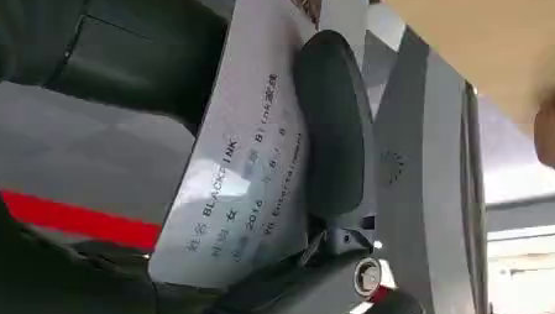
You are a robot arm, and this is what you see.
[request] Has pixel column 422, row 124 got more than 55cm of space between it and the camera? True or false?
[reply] True
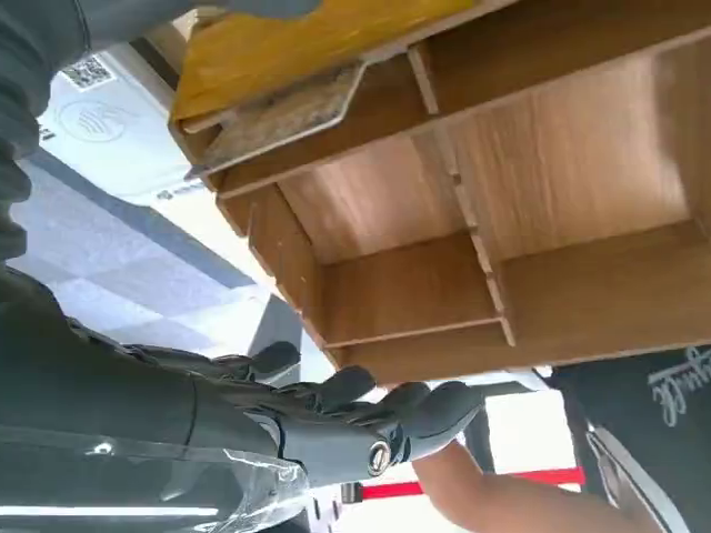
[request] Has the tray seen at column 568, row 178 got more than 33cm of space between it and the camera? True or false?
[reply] False
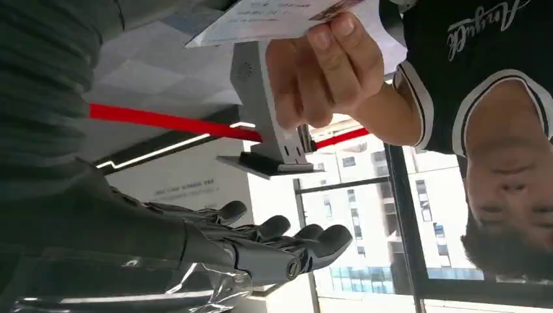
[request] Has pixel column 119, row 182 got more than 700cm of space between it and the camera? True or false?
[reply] False
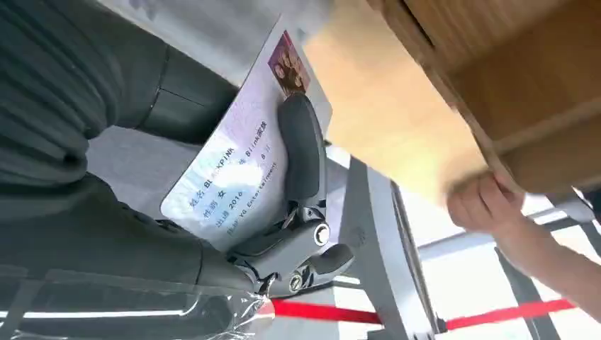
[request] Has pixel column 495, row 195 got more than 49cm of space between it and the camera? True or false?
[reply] False
